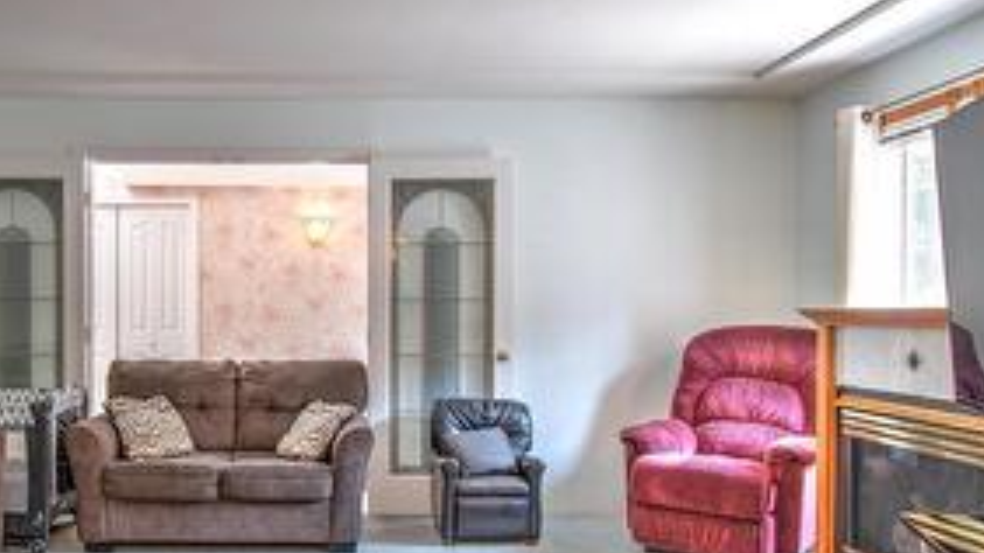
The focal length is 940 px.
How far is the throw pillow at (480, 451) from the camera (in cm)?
482.6
